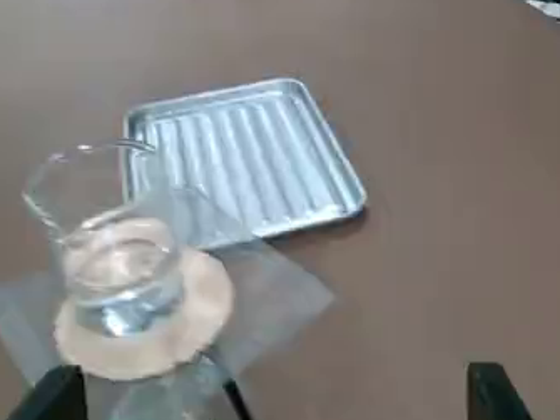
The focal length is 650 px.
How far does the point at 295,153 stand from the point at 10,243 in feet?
0.855

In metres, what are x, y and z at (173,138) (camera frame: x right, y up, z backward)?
(-0.108, 0.074, -0.662)

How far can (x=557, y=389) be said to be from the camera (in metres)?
0.399

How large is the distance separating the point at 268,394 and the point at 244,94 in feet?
1.239

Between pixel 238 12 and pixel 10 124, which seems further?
pixel 238 12

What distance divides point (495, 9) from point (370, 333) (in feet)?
1.936

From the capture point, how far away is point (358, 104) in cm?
69.0

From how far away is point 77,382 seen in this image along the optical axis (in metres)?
0.142

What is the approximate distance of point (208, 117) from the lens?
0.683 metres

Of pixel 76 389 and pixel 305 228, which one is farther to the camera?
pixel 305 228

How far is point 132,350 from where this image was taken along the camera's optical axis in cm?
29.6

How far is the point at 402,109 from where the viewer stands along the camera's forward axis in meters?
0.671

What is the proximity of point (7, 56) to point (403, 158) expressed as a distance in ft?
1.959

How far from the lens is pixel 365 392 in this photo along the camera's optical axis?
1.361ft

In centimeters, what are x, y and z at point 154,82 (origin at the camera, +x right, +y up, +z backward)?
(-15.1, 15.5, -78.3)

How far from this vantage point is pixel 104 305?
0.302m

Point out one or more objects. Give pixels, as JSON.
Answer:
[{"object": "beaker", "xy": [109, 241]}]

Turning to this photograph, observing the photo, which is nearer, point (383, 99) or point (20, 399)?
point (20, 399)
